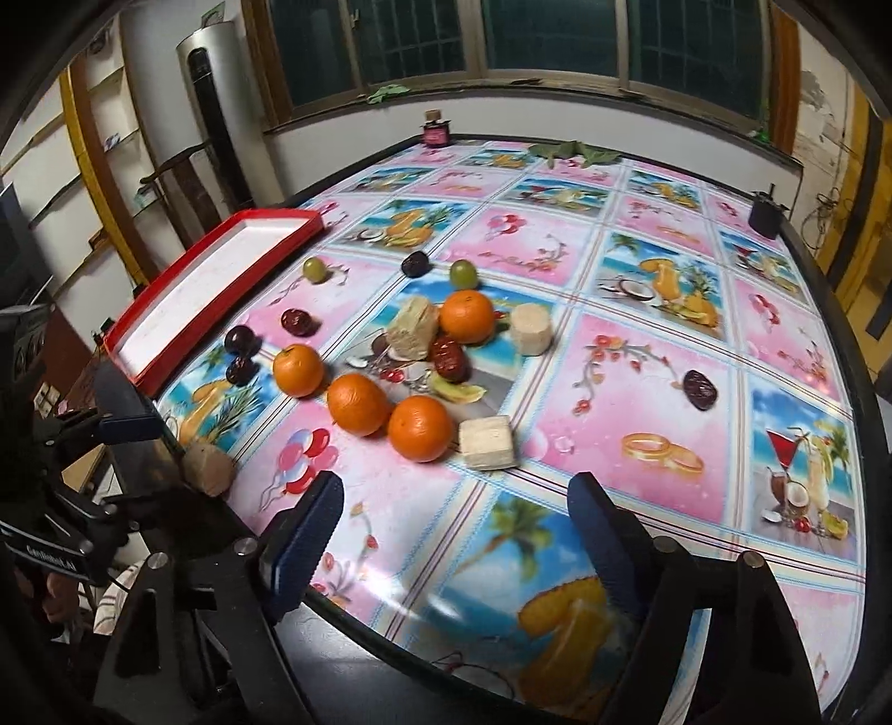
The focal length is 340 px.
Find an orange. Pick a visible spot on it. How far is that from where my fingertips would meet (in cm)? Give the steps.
Where the fingertips would meet: at (458, 478), depth ~ 12.9 cm
Orange: at (419, 429), depth ~ 16.6 cm
Forward = object depth - fingertip depth = 16.6 - 12.9 = 3.7 cm
Right of the fingertips ~ -1.9 cm
Down from the fingertips ~ -1.4 cm
Straight-line distance = sqrt(forward**2 + right**2 + down**2) = sqrt(3.7**2 + (-1.9)**2 + (-1.4)**2) = 4.4 cm
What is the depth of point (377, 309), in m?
0.271
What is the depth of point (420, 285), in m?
0.285
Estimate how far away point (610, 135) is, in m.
0.965
